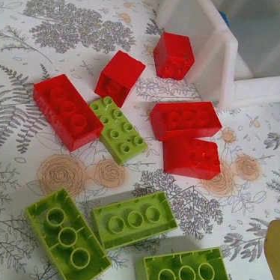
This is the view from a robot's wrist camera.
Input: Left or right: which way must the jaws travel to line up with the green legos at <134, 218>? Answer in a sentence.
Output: To bring the tool in line with the green legos at <134, 218>, nudge it right.
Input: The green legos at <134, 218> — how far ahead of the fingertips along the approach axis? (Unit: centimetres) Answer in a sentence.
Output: Projected onto the approach axis, the distance from the fingertips to the green legos at <134, 218> comes to 10.7 centimetres.
